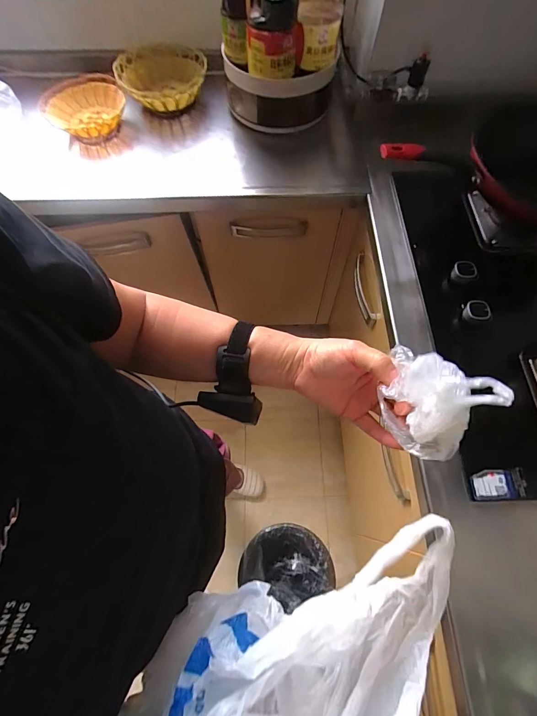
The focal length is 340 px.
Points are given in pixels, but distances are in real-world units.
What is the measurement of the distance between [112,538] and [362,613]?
0.374m

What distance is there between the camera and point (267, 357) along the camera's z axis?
0.369 metres

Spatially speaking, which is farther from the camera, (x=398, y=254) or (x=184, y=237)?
(x=184, y=237)

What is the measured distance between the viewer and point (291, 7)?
0.705 m

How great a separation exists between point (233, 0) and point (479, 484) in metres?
1.119

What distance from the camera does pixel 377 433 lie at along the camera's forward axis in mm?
357

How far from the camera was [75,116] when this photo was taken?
96.8 cm

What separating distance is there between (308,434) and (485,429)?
2.175ft

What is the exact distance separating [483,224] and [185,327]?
780 mm

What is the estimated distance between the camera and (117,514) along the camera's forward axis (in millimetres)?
468

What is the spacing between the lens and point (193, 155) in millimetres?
933

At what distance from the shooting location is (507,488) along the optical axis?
1.808ft

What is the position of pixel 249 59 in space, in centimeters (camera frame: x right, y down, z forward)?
(-4.2, -68.4, 77.8)

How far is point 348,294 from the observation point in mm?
1038

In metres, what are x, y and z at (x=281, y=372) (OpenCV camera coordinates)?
(0.014, 0.016, 0.371)

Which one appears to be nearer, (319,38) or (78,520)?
(78,520)

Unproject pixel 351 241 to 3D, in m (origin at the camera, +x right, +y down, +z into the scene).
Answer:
(0.229, -0.320, 0.933)

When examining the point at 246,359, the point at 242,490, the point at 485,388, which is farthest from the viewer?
the point at 242,490

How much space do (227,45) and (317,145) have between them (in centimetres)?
31.7

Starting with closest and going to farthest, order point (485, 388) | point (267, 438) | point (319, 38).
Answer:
point (485, 388) → point (319, 38) → point (267, 438)

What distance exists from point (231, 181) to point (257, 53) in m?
0.285

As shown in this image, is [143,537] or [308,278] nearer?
[143,537]

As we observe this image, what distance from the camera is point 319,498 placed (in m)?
1.293
